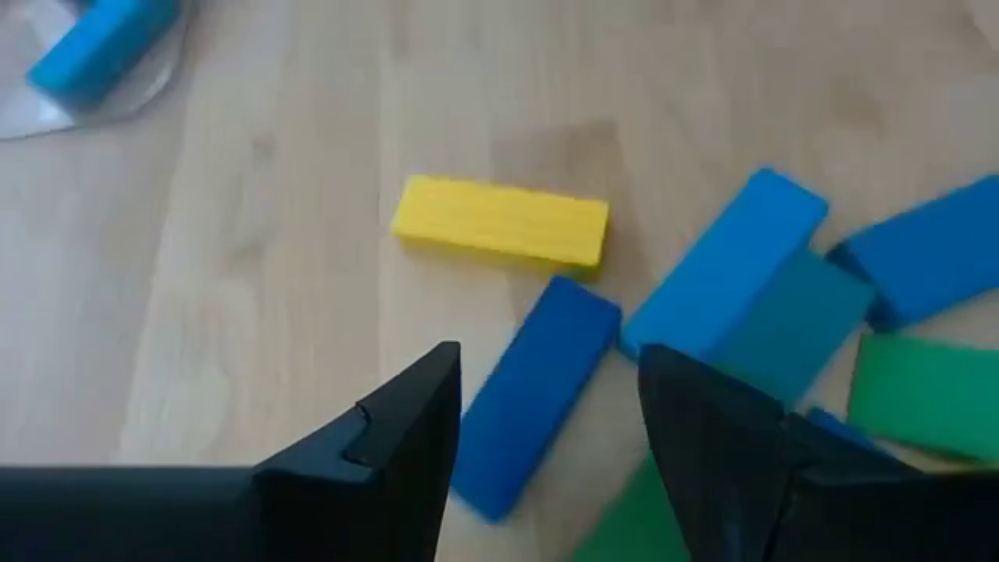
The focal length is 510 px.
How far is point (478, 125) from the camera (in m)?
0.204
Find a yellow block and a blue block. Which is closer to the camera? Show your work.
Yellow block: at (500, 222), depth ≈ 17.0 cm
Blue block: at (531, 389), depth ≈ 14.8 cm
Comparison: 14.8 < 17.0
Closer: blue block
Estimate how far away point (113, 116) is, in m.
0.236
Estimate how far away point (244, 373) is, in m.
0.176
